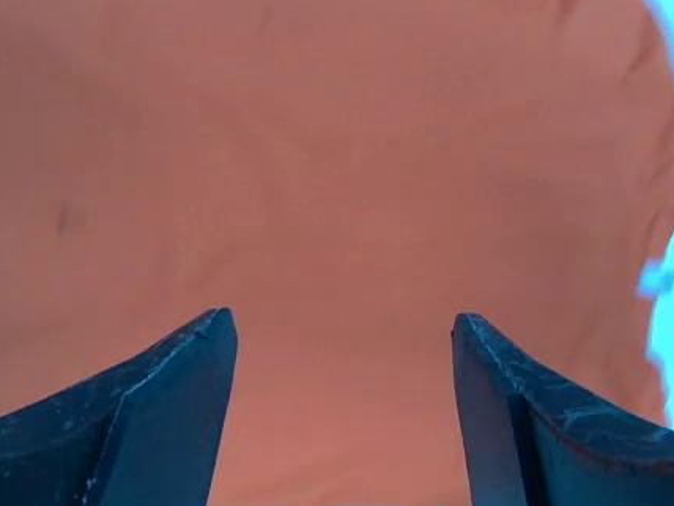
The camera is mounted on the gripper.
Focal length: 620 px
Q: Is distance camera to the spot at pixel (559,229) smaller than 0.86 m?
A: yes
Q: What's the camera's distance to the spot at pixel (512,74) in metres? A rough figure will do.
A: roughly 0.49 m
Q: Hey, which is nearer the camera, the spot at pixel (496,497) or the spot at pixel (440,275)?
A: the spot at pixel (496,497)
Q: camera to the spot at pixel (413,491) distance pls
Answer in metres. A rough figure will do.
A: roughly 0.45 m
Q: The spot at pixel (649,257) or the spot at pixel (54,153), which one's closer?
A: the spot at pixel (54,153)
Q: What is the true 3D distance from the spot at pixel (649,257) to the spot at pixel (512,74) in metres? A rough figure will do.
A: roughly 0.22 m
